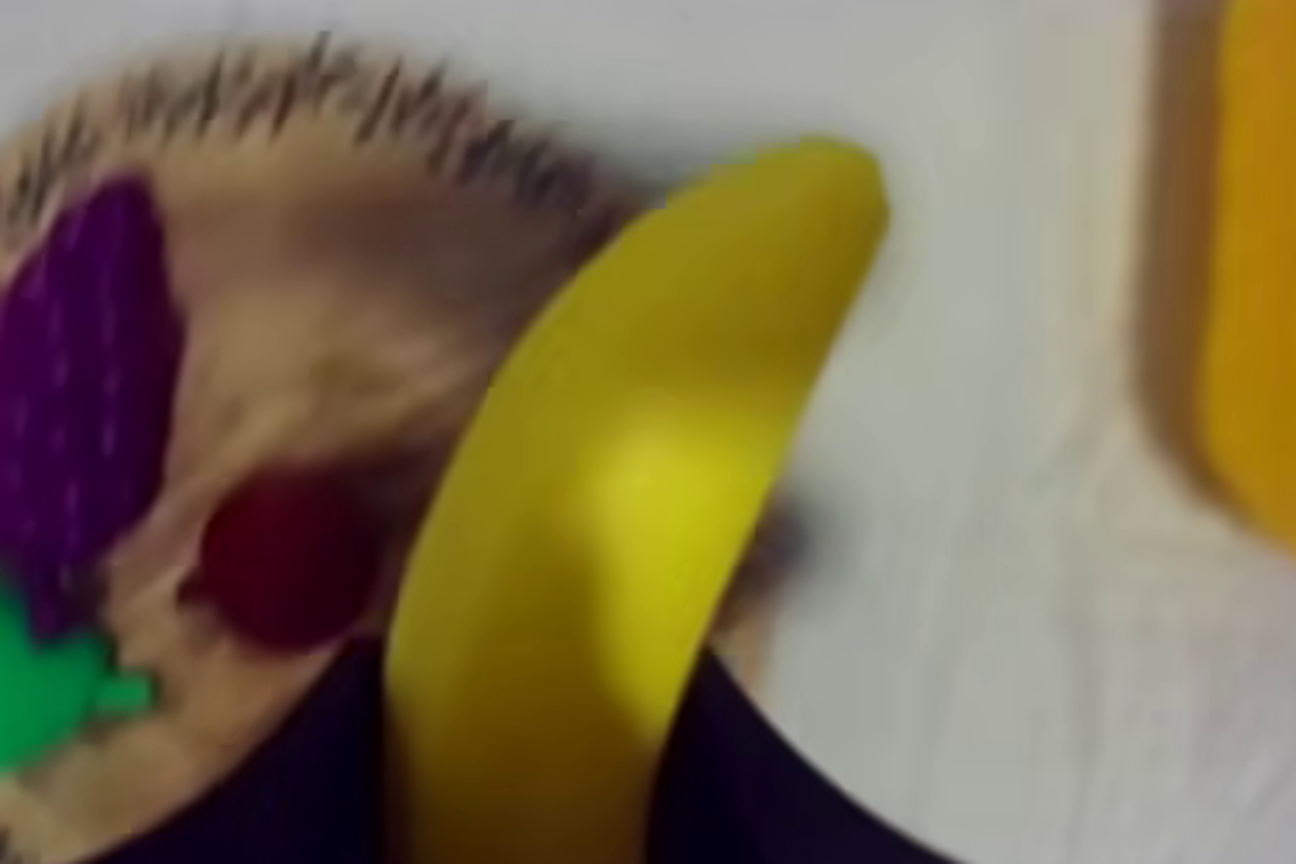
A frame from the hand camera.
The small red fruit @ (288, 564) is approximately 4.6 centimetres in width.
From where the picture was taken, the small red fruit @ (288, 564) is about 26.5 centimetres away.
